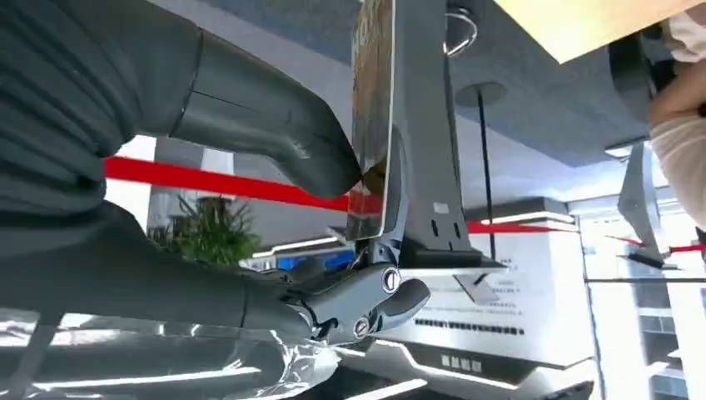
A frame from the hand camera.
depth of the spot at pixel column 529, row 362	4.28 metres
distant one of the spot at pixel column 536, row 62, the spot at pixel column 551, row 339	The spot at pixel column 551, row 339
distant one of the spot at pixel column 261, row 28, the spot at pixel column 497, row 365	The spot at pixel column 497, row 365
the spot at pixel column 225, row 237 / the spot at pixel column 536, row 62 distance	2.26 metres
straight-line distance the spot at pixel column 551, row 339 to the spot at pixel column 529, row 362	0.39 metres
depth of the spot at pixel column 496, row 28	1.59 metres
measured depth of the spot at pixel column 225, row 237	2.63 metres
the spot at pixel column 497, row 365 to the spot at pixel column 261, row 28 dist	4.63 metres
